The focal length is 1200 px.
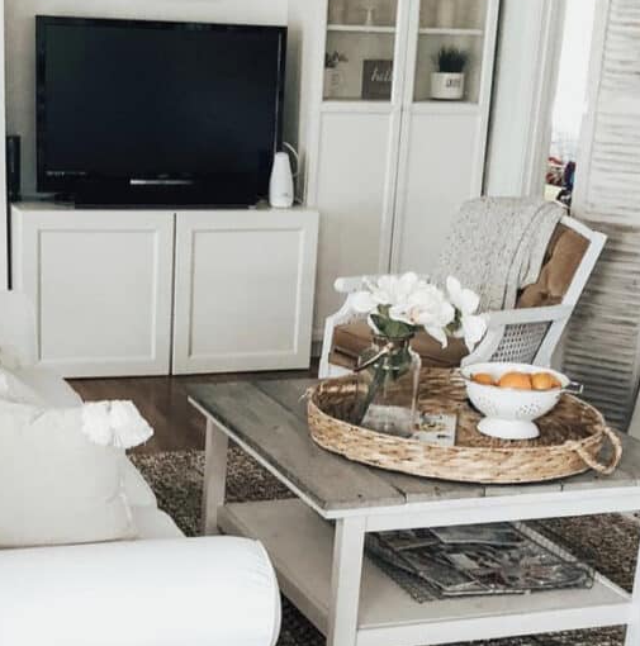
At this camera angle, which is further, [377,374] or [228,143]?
[228,143]

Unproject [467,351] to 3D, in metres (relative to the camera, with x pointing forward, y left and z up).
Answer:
(4.04, -0.48, -0.09)

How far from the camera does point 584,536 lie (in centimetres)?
352

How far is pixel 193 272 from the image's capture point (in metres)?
4.81

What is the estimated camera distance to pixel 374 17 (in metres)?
5.05

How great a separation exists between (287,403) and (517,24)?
2.81 metres

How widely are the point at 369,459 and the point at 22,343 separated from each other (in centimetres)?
124

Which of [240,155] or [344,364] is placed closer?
[344,364]

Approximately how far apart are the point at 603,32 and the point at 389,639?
2581 mm

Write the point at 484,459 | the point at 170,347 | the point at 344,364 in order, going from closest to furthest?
the point at 484,459 → the point at 344,364 → the point at 170,347

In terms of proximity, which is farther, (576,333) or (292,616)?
(576,333)

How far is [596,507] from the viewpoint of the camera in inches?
104

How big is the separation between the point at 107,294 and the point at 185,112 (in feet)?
2.67

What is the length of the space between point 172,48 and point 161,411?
1.47 metres

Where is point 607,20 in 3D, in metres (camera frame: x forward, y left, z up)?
(4.28, -0.99, 1.05)

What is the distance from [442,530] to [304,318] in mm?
2151

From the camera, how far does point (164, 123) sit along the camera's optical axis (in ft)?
15.8

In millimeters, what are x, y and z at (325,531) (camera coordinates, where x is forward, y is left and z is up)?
(2966, -11, -514)

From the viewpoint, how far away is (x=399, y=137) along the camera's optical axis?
16.9 feet

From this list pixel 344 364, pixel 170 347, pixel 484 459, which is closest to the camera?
pixel 484 459

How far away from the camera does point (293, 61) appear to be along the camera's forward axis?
5110 mm

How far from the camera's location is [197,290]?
15.9 feet

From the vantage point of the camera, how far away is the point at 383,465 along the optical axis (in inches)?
101
